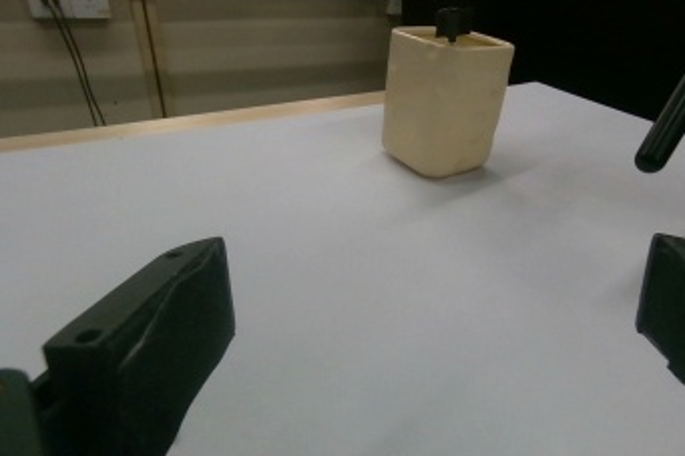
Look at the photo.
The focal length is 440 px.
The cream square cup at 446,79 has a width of 9 centimeters.
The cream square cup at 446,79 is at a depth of 32 centimeters.
